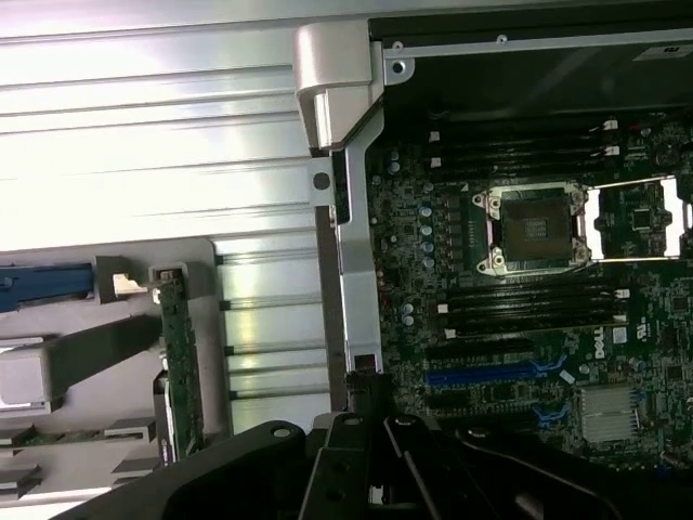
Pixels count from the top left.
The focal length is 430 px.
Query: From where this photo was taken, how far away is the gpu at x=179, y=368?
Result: approx. 12 inches
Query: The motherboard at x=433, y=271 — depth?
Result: approx. 14 inches
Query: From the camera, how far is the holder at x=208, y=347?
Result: approx. 15 inches
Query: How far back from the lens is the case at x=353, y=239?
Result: approx. 9 inches
